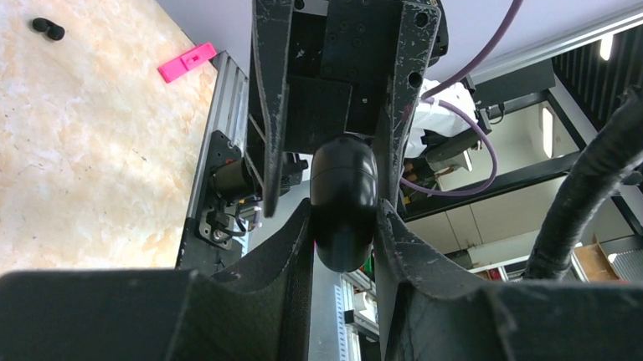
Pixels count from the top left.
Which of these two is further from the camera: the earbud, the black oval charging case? It would be the earbud.
